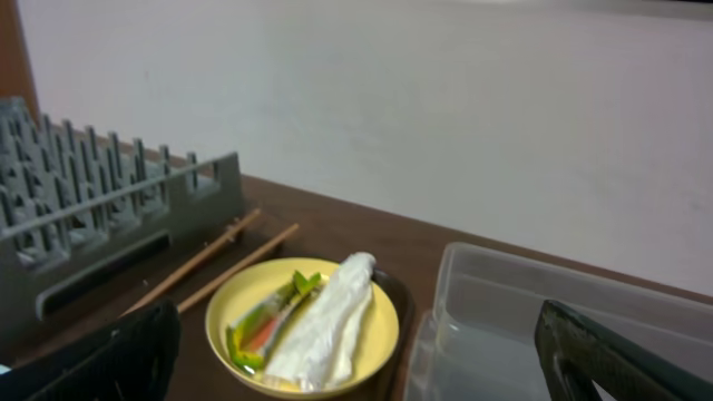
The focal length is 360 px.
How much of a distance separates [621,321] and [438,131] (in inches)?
13.92

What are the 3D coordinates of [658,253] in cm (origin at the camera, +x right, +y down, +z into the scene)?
(45.6, 8.2, 53.4)

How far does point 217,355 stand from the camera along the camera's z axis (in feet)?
0.981

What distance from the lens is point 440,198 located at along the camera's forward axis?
0.618m

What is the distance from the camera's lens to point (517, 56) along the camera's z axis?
0.513 meters

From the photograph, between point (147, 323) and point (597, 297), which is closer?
point (147, 323)

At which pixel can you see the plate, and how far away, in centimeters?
(379, 323), 37.4 centimeters

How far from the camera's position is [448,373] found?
0.907 feet

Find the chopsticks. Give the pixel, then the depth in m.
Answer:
(204, 254), 0.438 m

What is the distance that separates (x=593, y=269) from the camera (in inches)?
22.07

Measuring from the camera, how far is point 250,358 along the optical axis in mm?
307

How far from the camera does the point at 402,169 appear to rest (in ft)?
2.045

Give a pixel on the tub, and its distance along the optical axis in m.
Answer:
(502, 323), 0.368 m

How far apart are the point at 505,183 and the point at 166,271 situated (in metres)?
0.497

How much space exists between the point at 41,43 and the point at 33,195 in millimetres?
508

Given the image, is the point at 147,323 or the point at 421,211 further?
the point at 421,211

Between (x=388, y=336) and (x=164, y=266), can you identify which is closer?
(x=388, y=336)

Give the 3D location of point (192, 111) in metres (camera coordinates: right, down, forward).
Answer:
(-0.327, -0.176, 0.732)

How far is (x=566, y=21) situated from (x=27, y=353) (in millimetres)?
691

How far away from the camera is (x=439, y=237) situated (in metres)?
0.590
